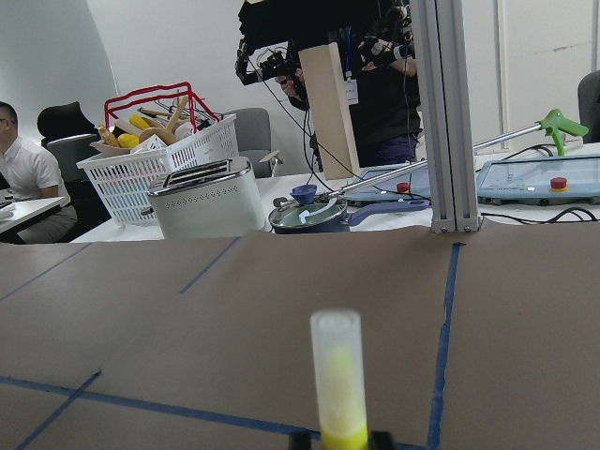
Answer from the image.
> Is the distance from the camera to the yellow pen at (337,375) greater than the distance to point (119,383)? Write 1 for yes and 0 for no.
0
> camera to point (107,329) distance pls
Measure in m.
Roughly 0.633 m.
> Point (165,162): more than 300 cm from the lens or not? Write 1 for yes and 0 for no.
0
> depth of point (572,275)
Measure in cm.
Close to 50.7 cm.
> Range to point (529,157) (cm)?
Looks like 110.8 cm.
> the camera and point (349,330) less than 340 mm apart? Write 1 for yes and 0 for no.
1
